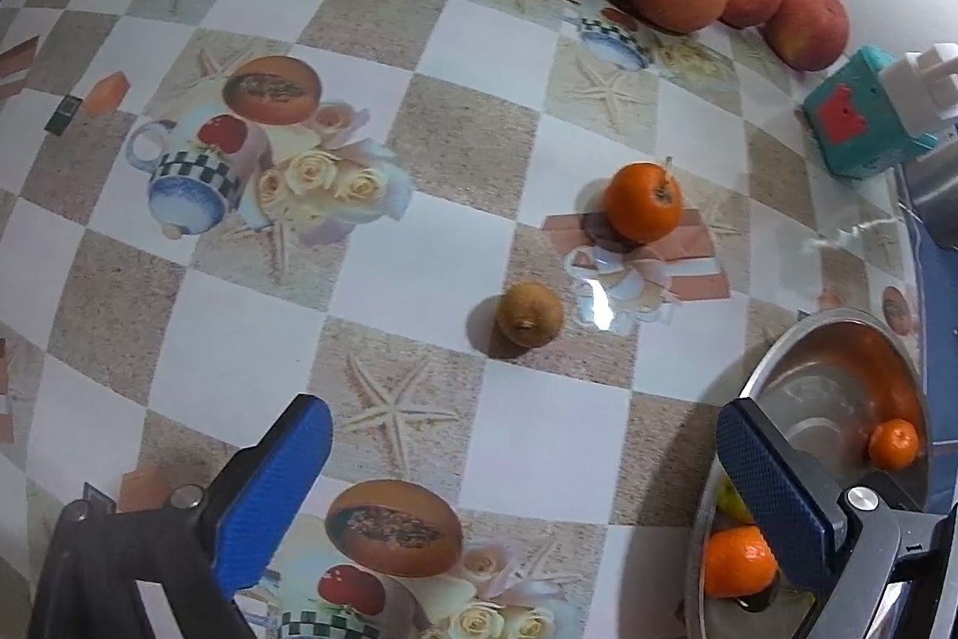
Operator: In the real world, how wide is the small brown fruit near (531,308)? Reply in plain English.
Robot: 25 mm wide.
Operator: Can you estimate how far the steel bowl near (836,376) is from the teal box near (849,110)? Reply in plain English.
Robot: Looks like 186 mm.
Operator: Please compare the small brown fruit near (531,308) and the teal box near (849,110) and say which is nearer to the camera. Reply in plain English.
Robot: The small brown fruit sits closer.
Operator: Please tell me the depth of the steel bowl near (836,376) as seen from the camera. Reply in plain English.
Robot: 230 mm, roughly.
